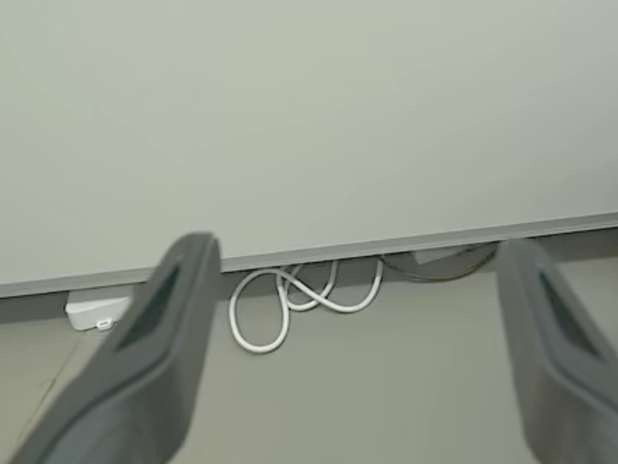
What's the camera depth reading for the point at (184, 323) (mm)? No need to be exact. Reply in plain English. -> The depth is 89 millimeters.
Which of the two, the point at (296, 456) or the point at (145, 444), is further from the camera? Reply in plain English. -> the point at (296, 456)
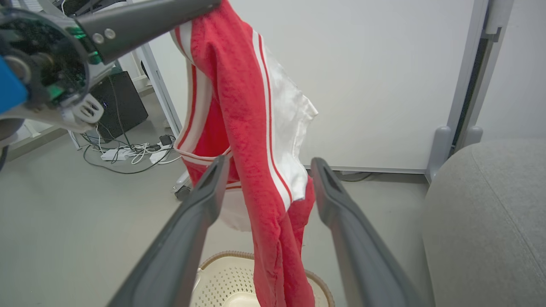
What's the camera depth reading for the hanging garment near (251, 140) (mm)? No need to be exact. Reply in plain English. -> The depth is 122 millimeters.
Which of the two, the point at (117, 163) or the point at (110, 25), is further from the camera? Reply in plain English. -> the point at (117, 163)
